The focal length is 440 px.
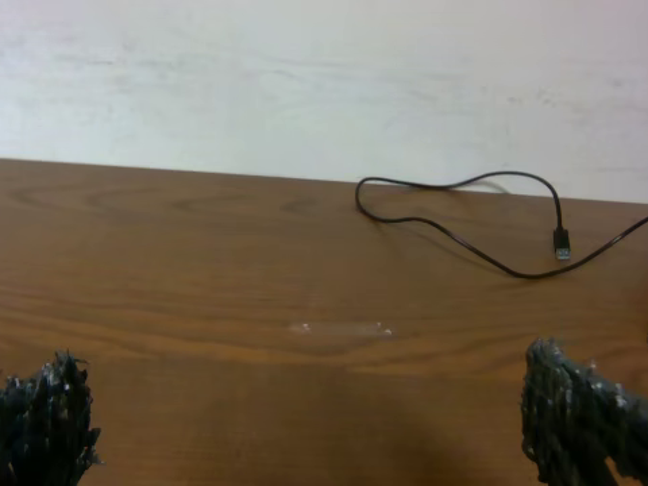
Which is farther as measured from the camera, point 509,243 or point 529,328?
point 509,243

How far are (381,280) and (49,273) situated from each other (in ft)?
1.030

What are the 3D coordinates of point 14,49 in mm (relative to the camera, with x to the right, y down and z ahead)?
(-385, -241, 516)

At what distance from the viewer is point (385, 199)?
583 mm

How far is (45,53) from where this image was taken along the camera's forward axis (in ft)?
1.708

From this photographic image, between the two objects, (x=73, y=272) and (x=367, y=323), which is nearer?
(x=367, y=323)

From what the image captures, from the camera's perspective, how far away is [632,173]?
25.24 inches

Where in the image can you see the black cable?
[562, 243]

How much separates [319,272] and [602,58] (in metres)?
0.452

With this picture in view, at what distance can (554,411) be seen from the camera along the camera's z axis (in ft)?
0.270

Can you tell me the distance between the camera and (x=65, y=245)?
436 millimetres

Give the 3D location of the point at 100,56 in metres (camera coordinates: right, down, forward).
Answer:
(-0.279, -0.234, 0.526)

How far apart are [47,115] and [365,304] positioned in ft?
1.620

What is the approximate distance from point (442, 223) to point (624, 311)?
0.655 feet

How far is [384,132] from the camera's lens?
0.596 m

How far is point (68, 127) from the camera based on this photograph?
22.46 inches

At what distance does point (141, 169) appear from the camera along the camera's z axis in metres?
0.610

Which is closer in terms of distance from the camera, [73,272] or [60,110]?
[73,272]
